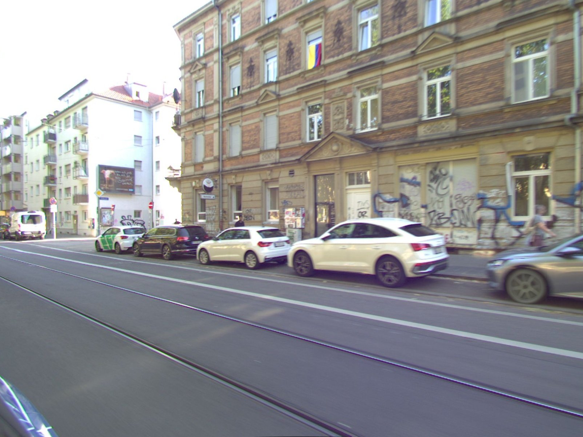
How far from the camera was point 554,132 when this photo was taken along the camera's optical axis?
38.1ft

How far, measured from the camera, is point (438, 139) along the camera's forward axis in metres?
13.9

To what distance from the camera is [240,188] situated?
929 inches

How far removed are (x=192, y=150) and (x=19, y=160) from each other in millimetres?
49752

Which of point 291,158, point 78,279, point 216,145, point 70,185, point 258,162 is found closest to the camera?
point 78,279

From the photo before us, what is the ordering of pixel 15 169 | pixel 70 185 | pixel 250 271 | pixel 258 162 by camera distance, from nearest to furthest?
1. pixel 250 271
2. pixel 258 162
3. pixel 70 185
4. pixel 15 169

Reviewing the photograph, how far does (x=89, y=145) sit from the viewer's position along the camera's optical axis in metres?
39.0

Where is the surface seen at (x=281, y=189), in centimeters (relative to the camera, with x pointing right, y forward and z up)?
(-55, 1998, 156)

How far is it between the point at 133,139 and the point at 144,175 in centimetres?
394

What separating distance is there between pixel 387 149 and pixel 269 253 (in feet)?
23.4

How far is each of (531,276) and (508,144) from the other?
7.42m

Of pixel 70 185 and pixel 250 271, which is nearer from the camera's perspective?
pixel 250 271

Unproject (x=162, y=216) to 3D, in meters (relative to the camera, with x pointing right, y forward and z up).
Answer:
(-14.17, 40.50, 0.24)

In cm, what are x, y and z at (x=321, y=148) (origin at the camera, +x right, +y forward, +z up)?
(147, 1775, 336)

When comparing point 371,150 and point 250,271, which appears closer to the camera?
point 250,271

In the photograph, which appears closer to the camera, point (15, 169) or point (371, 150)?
point (371, 150)

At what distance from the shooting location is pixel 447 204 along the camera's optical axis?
560 inches

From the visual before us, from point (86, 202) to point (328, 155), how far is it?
1250 inches

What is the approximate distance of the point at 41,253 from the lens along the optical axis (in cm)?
2050

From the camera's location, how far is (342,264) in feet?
31.4

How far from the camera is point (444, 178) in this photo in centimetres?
1427

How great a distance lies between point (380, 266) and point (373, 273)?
22 cm

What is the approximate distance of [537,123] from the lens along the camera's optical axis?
11.7 metres
